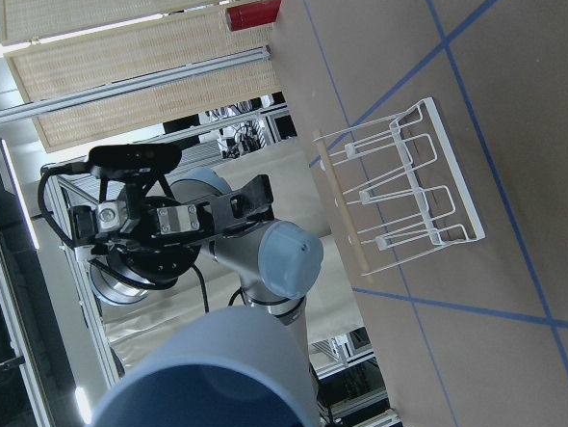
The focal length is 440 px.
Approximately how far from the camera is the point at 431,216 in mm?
780

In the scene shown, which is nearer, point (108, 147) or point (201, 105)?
point (108, 147)

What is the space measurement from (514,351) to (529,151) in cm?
33.0

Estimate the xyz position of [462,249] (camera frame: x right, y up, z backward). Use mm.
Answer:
(292, -58, -729)

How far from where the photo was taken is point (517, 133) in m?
0.535

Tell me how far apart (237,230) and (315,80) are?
2.566 feet

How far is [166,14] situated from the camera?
175.1 centimetres

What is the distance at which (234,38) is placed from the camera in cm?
181.4

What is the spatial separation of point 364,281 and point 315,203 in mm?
841

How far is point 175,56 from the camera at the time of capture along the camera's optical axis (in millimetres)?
1779

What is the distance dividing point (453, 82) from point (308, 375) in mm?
549

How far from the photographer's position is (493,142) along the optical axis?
0.579 metres

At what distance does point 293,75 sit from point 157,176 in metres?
0.906

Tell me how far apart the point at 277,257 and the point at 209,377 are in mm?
271

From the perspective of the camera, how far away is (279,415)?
227 mm

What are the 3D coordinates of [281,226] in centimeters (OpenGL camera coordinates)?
(-0.3, -1.4, -50.8)

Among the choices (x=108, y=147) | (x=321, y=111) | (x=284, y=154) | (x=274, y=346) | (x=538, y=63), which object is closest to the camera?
(x=274, y=346)

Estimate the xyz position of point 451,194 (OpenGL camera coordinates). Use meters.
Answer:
(0.264, 0.030, -0.700)

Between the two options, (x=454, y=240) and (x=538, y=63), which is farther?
(x=454, y=240)

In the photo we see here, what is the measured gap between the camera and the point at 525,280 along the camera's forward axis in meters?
0.609

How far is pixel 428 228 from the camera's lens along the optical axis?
782mm

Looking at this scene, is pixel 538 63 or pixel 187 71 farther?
pixel 187 71

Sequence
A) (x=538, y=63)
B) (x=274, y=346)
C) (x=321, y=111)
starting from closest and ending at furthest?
(x=274, y=346), (x=538, y=63), (x=321, y=111)
